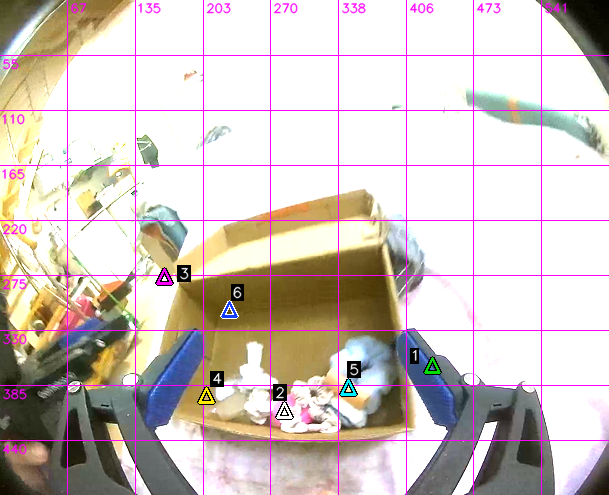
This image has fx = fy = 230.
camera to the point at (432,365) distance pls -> 2.9 in
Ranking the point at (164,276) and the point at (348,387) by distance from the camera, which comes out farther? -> the point at (164,276)
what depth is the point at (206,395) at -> 11.4 in
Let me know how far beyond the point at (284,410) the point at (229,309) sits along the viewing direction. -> 6.3 in
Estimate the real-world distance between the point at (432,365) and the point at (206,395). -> 13.0 in
